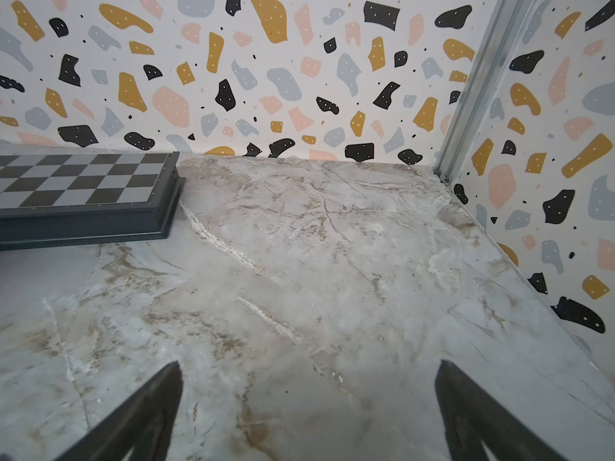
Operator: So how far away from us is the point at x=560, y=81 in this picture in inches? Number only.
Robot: 12.2
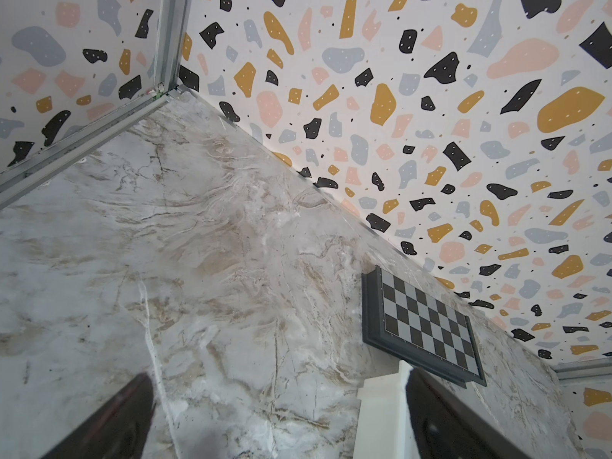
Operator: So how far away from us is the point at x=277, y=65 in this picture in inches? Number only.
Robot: 17.9
